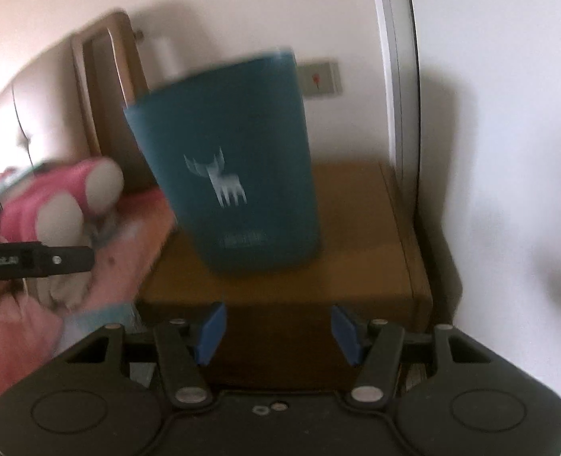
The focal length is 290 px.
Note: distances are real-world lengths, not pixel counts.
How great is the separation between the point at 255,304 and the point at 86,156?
57.7cm

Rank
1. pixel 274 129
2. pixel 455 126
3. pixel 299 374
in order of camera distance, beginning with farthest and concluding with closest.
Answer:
pixel 299 374 → pixel 455 126 → pixel 274 129

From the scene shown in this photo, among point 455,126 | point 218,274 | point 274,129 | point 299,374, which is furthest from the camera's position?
point 299,374

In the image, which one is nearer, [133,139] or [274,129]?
[274,129]

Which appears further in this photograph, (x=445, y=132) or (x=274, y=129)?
(x=445, y=132)

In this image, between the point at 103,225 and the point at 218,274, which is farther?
the point at 103,225

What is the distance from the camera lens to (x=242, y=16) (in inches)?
19.48

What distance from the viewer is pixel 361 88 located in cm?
57.5

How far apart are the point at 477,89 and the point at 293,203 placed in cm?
28.4

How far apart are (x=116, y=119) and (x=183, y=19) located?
0.286 metres

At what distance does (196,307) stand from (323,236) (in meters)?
0.244

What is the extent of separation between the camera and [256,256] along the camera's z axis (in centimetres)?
41.9

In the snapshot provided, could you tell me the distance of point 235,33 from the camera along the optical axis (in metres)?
0.520

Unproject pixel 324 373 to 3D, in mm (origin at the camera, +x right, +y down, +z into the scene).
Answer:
(95, 312, 557)

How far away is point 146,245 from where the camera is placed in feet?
1.802

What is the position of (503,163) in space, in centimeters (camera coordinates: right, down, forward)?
(24.1, -7.4, 23.6)

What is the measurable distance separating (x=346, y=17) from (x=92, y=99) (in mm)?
611

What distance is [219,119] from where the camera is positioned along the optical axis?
0.926 feet

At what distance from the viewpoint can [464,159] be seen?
0.342 metres

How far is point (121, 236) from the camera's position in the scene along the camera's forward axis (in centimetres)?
57.8

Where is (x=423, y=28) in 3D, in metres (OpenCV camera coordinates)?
(0.253, -0.361, 0.374)

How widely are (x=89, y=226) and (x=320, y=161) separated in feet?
1.884

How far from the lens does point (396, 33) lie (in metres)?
0.436
